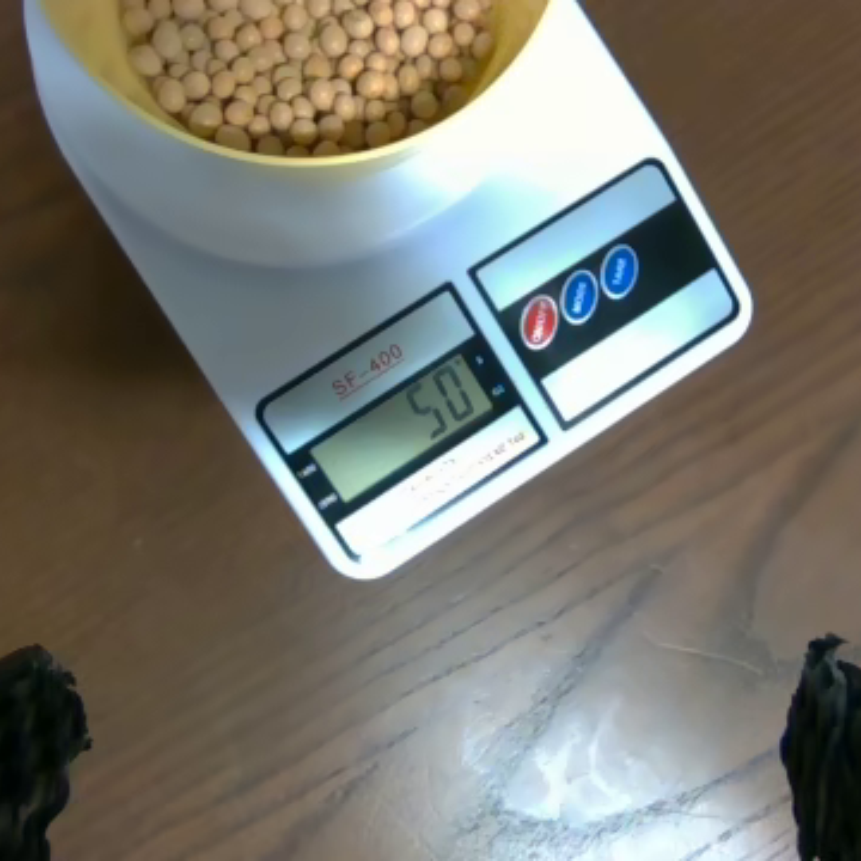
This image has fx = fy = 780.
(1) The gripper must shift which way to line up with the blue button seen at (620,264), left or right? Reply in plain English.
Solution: With the gripper as reference, the blue button seen at (620,264) sits to the right.
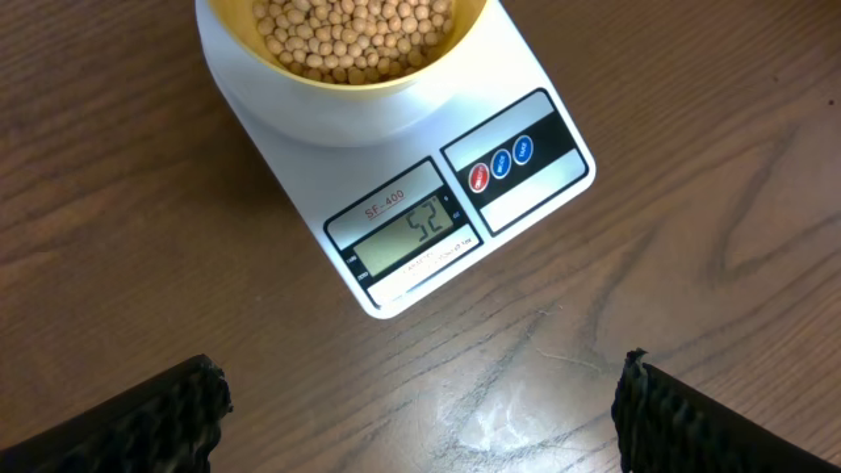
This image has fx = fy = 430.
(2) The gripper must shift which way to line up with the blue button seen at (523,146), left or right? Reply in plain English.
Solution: With the gripper as reference, the blue button seen at (523,146) sits to the right.
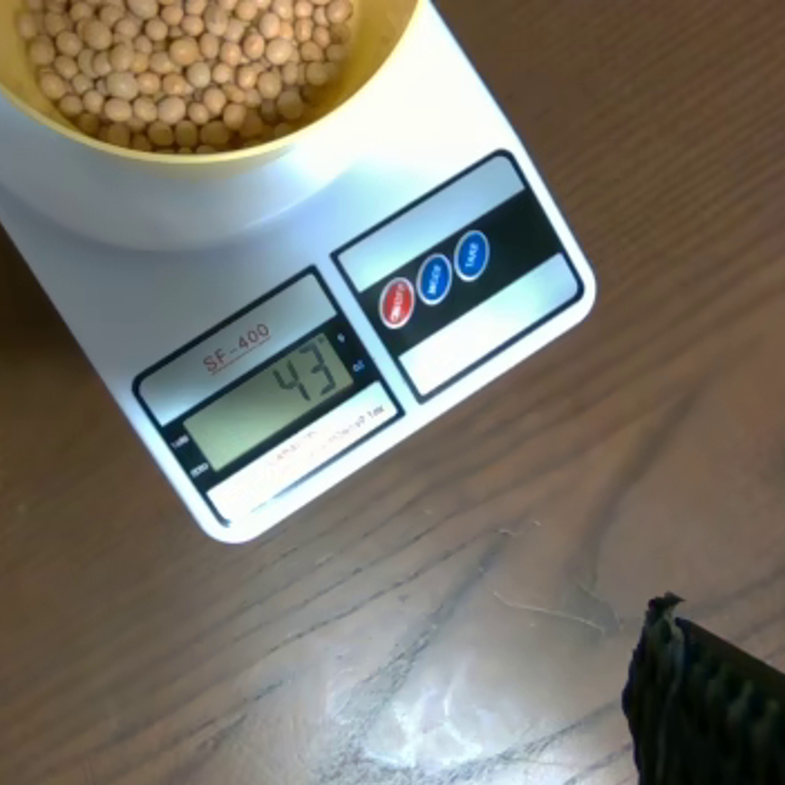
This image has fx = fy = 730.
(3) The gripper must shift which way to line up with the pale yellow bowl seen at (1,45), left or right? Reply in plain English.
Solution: With the gripper as reference, the pale yellow bowl seen at (1,45) sits to the left.
